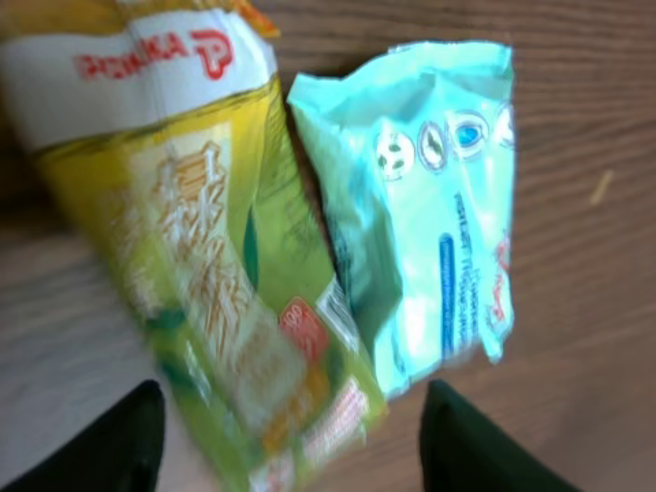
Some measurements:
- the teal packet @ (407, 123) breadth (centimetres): 6
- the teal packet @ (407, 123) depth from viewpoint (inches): 5
